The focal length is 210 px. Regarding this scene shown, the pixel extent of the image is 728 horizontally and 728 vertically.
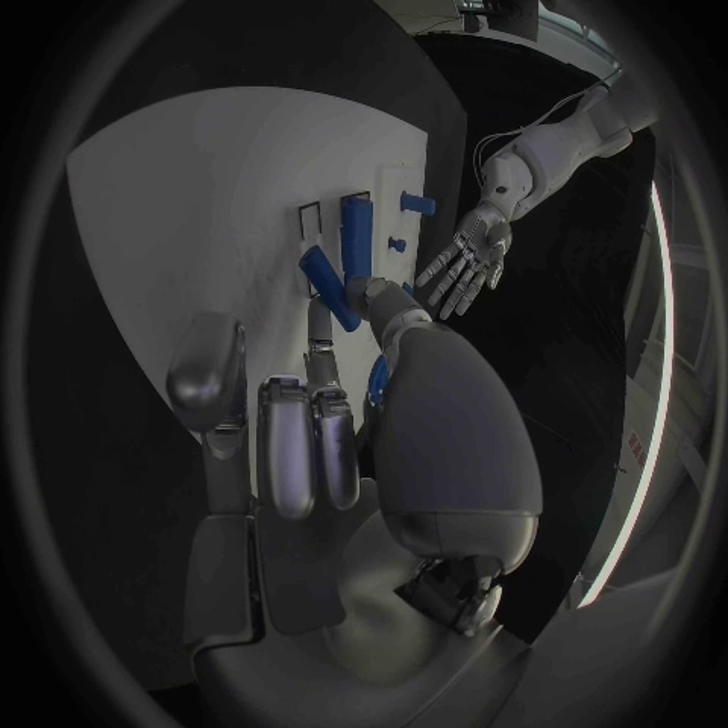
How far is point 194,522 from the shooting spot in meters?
0.128

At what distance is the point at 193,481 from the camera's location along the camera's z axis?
0.401 ft

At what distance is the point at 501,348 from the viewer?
0.679 metres

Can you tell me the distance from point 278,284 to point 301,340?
0.052 m

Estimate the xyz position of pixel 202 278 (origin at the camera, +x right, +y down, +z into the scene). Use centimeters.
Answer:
(-9.2, -4.0, 9.4)

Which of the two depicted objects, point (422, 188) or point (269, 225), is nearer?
point (269, 225)

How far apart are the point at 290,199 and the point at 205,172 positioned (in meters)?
0.063

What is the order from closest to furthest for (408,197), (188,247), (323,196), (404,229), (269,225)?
(188,247)
(269,225)
(323,196)
(408,197)
(404,229)

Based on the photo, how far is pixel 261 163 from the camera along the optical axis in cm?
9.6

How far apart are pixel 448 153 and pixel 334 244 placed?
0.437 metres

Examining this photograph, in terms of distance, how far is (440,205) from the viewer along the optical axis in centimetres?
41.0

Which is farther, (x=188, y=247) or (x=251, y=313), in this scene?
(x=251, y=313)

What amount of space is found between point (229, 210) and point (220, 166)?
2.2cm

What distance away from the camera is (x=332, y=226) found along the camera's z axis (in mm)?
152

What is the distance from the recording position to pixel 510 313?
61.3cm

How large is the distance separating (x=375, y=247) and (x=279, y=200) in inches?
5.31

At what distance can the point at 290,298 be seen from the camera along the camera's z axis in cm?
15.9

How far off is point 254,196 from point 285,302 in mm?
71

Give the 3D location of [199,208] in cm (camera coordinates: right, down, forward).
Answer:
(-8.7, -6.8, 7.8)

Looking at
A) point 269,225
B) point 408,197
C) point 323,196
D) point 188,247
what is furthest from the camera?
point 408,197

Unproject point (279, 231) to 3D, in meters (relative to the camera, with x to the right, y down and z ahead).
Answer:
(-0.057, -0.076, 0.128)

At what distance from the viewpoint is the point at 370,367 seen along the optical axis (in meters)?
0.351

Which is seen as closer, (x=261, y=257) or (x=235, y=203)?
(x=235, y=203)
